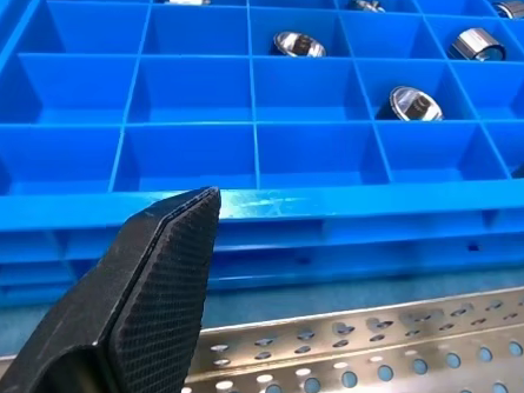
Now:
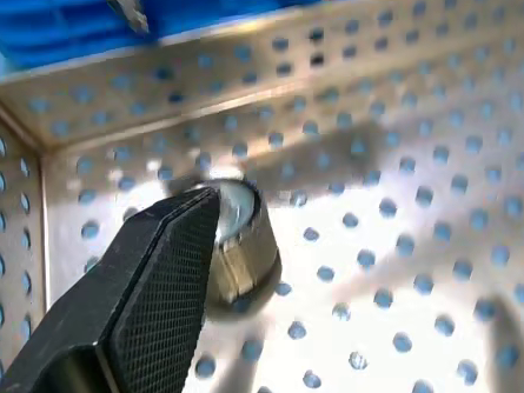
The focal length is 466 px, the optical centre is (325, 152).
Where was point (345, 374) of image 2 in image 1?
out of view
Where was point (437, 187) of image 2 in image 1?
out of view
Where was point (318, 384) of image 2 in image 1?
out of view
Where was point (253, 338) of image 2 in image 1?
out of view
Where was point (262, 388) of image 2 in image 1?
out of view
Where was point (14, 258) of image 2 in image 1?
out of view
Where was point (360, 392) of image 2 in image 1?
out of view
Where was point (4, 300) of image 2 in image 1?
out of view
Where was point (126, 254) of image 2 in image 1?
on the gripper
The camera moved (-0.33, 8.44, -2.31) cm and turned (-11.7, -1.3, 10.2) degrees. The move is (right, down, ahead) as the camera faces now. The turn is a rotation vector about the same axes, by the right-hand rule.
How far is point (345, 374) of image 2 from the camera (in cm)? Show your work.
In image 1: out of view, so can't triangulate
Depth by eye ≈ 13.9 cm
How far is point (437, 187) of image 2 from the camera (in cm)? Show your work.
In image 1: out of view, so can't triangulate
Depth by eye ≈ 17.6 cm
